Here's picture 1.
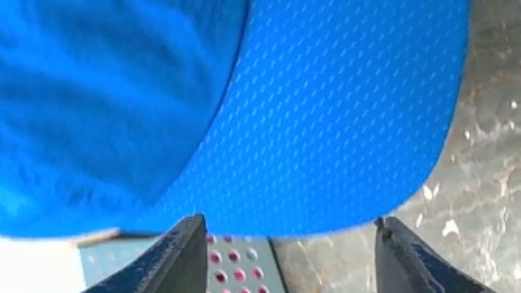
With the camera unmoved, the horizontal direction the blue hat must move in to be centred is right.
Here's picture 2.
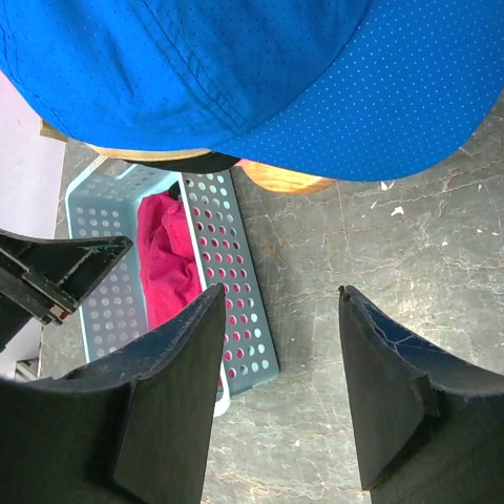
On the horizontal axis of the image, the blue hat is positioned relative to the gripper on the right.
